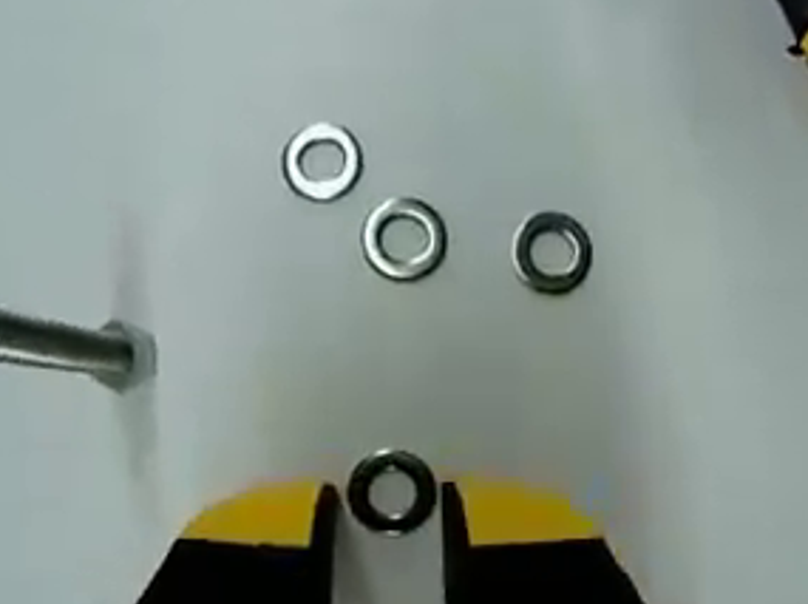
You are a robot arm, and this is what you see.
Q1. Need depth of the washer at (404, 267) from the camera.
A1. 13.6 centimetres

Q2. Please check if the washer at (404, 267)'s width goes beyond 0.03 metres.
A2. No

